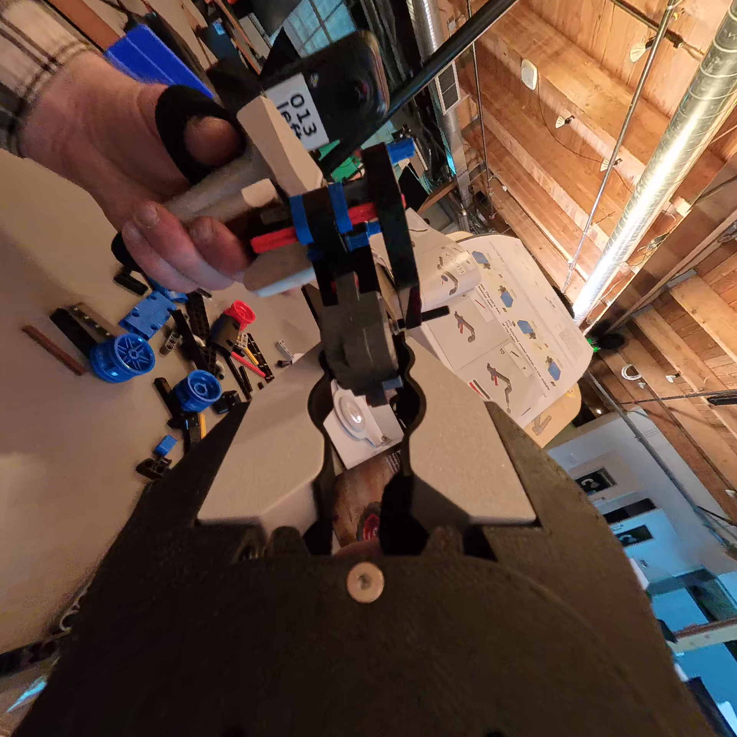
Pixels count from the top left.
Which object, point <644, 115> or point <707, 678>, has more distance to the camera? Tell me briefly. Given point <644, 115> and point <707, 678>, the farther one from the lens is point <707, 678>.
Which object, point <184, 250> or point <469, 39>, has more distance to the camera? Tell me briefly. Given point <184, 250> and point <469, 39>, the farther one from the lens is point <469, 39>.
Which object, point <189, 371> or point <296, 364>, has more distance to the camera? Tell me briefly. Given point <189, 371> and point <296, 364>, the farther one from the lens is point <189, 371>.
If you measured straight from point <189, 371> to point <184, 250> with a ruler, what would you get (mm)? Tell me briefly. The vector from point <189, 371> to point <184, 250> has a length of 147 mm.
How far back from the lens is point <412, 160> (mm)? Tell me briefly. Looking through the camera, point <412, 160> is about 2132 mm away.
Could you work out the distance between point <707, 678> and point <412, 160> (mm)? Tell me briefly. Measured in 3D, the distance from point <707, 678> to point <412, 160> is 7487 mm.
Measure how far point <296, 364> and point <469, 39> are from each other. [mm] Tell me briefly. The distance separating point <296, 364> and point <469, 39> is roughly 1235 mm.
